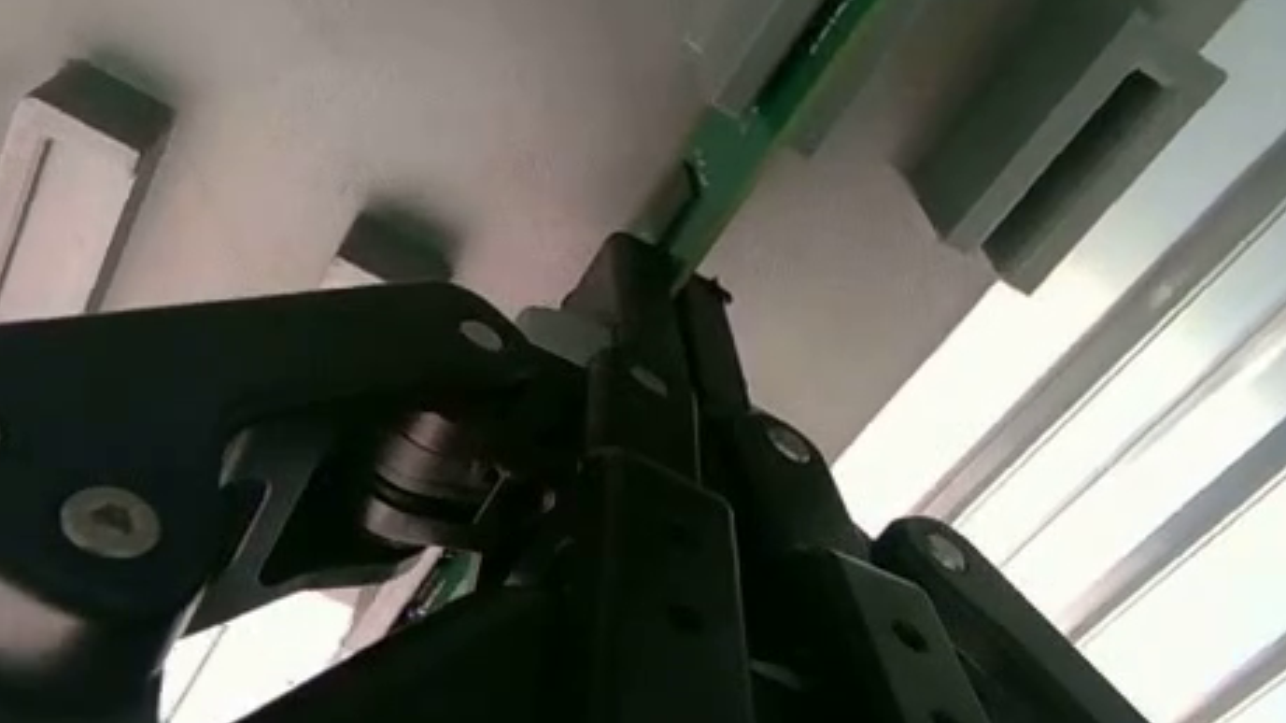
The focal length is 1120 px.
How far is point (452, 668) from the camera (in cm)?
8.0
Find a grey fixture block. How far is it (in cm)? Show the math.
Pixel: (1091, 91)
Edges: (977, 249), (1144, 14)
Size in the image = √((1144 - 977)² + (249 - 14)²) = 288 px
Actual size ≈ 3.3 cm
Distance = focal length · actual size / size in the image = 1120 · 3.3 / 288 = 12.8 cm
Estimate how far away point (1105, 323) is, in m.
0.18
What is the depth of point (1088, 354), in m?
0.18
